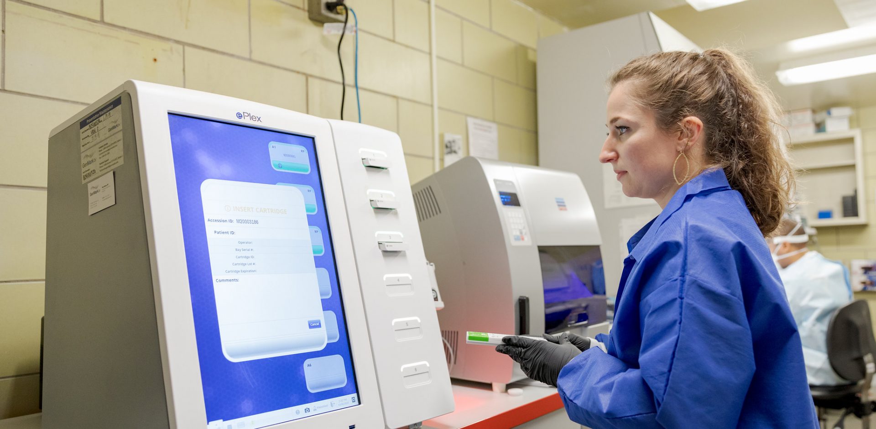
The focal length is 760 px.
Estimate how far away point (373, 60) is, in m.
2.11
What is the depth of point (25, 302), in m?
1.48
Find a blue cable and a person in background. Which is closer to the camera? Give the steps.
Blue cable: at (357, 64), depth ≈ 205.0 cm
Person in background: at (811, 295), depth ≈ 315.6 cm
Comparison: 205.0 < 315.6
Closer: blue cable
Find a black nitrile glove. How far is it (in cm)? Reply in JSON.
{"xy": [539, 356], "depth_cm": 139.3}
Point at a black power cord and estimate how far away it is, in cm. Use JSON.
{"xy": [339, 54], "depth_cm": 200.3}
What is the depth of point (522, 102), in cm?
273.5
